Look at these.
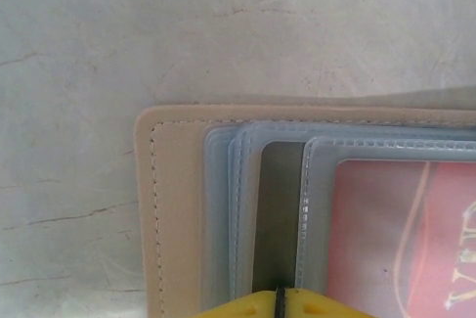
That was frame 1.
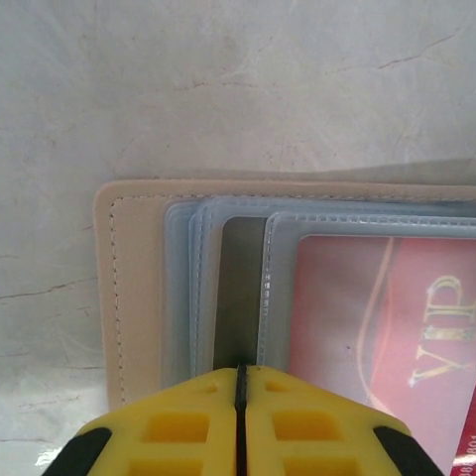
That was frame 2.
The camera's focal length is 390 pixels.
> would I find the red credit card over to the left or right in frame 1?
right
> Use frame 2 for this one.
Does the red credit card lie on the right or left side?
right
